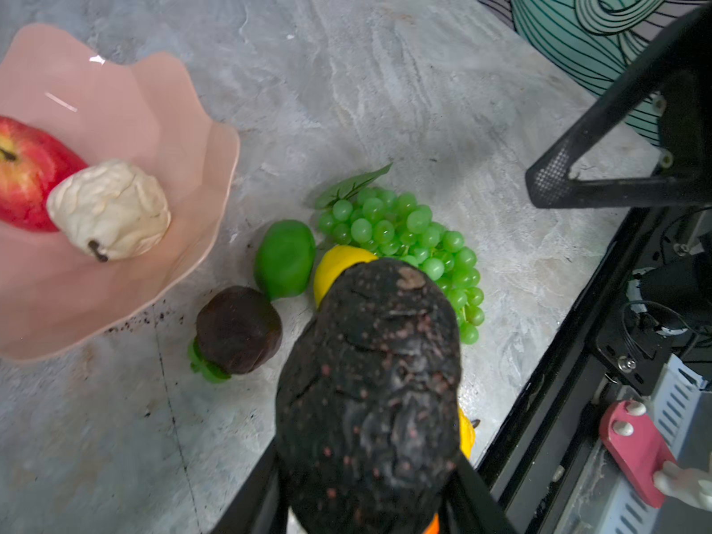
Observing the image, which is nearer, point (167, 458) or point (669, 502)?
point (167, 458)

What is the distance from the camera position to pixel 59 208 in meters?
0.20

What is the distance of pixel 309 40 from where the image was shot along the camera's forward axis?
0.40 m

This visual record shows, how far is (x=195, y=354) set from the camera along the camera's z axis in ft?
0.69

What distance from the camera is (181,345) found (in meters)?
0.24

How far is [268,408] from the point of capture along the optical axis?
23.8 cm

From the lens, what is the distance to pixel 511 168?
0.38 metres

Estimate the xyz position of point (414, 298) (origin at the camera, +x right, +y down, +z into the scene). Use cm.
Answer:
(1.5, 0.8, 7.6)

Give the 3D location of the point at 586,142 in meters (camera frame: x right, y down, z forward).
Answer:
(0.086, -0.043, 0.112)

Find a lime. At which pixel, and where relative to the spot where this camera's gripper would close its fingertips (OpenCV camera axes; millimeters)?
[284,258], offset (-56, -59, 142)

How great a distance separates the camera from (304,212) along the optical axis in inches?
12.03

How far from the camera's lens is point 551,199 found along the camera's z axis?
119 mm

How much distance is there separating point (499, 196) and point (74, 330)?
40.5 cm

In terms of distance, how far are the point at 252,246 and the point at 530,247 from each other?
0.30 m

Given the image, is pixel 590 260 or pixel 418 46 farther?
pixel 418 46

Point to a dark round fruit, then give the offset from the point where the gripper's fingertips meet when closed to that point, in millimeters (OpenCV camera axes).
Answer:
[238,328], offset (-79, -14, 108)

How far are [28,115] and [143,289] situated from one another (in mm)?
182

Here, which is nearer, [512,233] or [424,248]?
[424,248]

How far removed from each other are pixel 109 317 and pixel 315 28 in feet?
1.32
